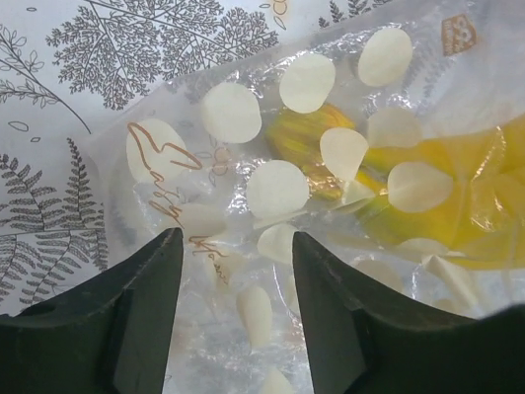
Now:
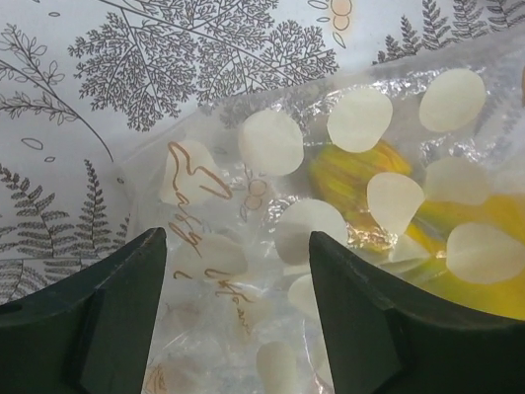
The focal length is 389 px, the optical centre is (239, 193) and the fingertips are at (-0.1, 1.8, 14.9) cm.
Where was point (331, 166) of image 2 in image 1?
[286, 128]
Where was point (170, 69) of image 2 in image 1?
[137, 54]
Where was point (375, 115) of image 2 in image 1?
[320, 77]
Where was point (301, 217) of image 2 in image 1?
[267, 178]
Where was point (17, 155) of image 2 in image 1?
[5, 137]
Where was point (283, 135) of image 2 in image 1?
[242, 106]
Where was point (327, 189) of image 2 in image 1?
[283, 148]
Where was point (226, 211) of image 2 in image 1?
[197, 180]
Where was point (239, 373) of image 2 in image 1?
[222, 320]
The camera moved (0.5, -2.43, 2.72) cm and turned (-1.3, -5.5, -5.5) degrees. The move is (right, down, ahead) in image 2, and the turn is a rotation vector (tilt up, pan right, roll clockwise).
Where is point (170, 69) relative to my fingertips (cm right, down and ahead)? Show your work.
In image 1: (137, 54)
Lens distortion: small
Corrected for the turn = (137, 54) rotated by (1.3, 5.5, 5.5) degrees = (189, 39)
Disparity in y = 39 - 69 = -30 px
Pixels from centre = 39 - 193 = -154 px
Depth = (focal length · move down - pixels from centre · move ahead) / disparity = (389 · (-2.43) - (-154) · 2.72) / (-30) = (-945.27 - (-418.88)) / (-30) = -526.39 / (-30) = 17.5 cm
Right of the camera = (x - centre x) · depth / focal length = (170 - 239) · 17.5 / 389 = -3.1 cm
Down from the camera = (y - centre y) · depth / focal length = (69 - 193) · 17.5 / 389 = -5.6 cm
Offset = (right, down, depth) - fingertips = (-3.1, -5.6, 17.5) - (-0.1, 1.8, 14.9) = (-3.0, -7.4, 2.6) cm
Between the fingers? no
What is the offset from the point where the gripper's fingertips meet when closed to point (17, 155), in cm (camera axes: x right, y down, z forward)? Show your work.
In image 1: (5, 137)
Lens distortion: small
Corrected for the turn = (5, 137) rotated by (1.3, 5.5, 5.5) degrees = (59, 112)
Disparity in y = 112 - 155 = -43 px
Pixels from centre = 112 - 193 = -81 px
Depth = (focal length · move down - pixels from centre · move ahead) / disparity = (389 · (-2.43) - (-81) · 2.72) / (-43) = (-945.27 - (-220.32)) / (-43) = -724.95 / (-43) = 16.9 cm
Right of the camera ≈ -9.8 cm
Down from the camera ≈ -1.7 cm
Offset = (right, down, depth) - fingertips = (-9.8, -1.7, 16.9) - (-0.1, 1.8, 14.9) = (-9.7, -3.5, 2.0) cm
Between the fingers? no
